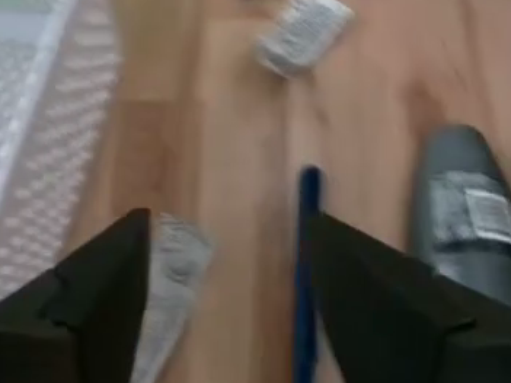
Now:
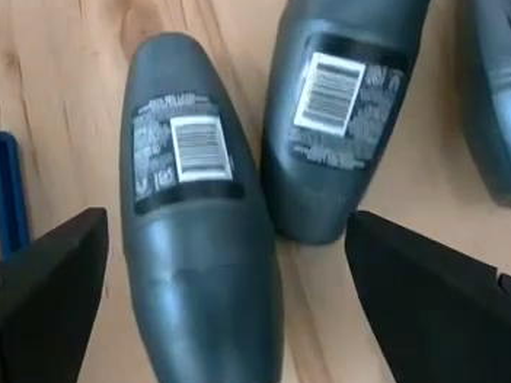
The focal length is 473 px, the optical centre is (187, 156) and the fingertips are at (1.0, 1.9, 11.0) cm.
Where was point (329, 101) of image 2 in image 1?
out of view
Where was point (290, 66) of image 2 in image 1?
out of view
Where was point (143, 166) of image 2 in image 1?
[441, 217]
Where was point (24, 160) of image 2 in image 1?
[327, 189]
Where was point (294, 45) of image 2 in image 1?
out of view
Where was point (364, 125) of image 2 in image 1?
out of view
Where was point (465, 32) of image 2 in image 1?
out of view
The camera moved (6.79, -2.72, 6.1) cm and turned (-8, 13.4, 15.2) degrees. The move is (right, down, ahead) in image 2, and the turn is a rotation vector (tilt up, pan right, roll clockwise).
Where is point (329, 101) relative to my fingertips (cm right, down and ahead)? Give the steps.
Match in image 1: out of view, so can't triangulate
Estimated depth ≈ 14.8 cm
Right of the camera = (x - centre x) * depth / focal length = (329 - 187) * 14.8 / 473 = 4.4 cm
Down from the camera = (y - centre y) * depth / focal length = (101 - 156) * 14.8 / 473 = -1.7 cm
From the fingertips = (right, down, depth) - fingertips = (4.4, -1.7, 14.8) - (1.0, 1.9, 11.0) = (3.4, -3.6, 3.8) cm
Between the fingers? no
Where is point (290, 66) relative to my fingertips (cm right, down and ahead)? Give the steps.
Match in image 1: out of view, so can't triangulate
Estimated depth ≈ 15.4 cm
Right of the camera = (x - centre x) * depth / focal length = (290 - 187) * 15.4 / 473 = 3.4 cm
Down from the camera = (y - centre y) * depth / focal length = (66 - 156) * 15.4 / 473 = -2.9 cm
From the fingertips = (right, down, depth) - fingertips = (3.4, -2.9, 15.4) - (1.0, 1.9, 11.0) = (2.4, -4.8, 4.4) cm
Between the fingers? no
